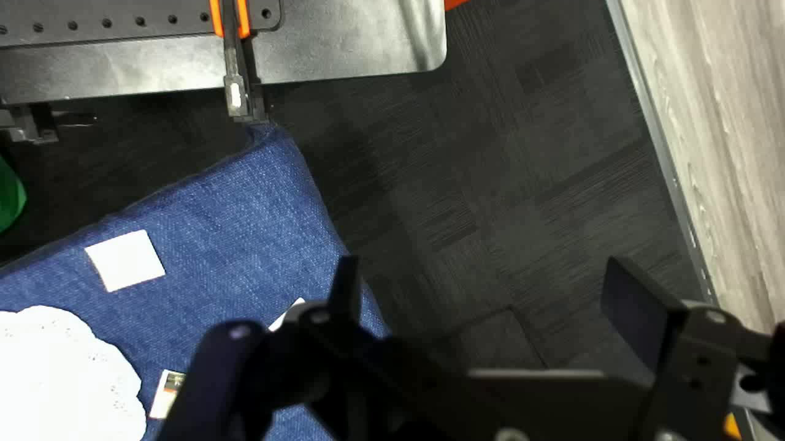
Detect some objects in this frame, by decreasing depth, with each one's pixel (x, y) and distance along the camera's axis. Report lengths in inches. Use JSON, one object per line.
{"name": "green object", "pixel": [13, 195], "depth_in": 43.5}
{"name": "white paper doily", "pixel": [59, 381], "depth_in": 20.6}
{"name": "white paper square", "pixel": [129, 259], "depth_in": 20.3}
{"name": "black orange clamp", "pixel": [245, 101], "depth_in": 17.1}

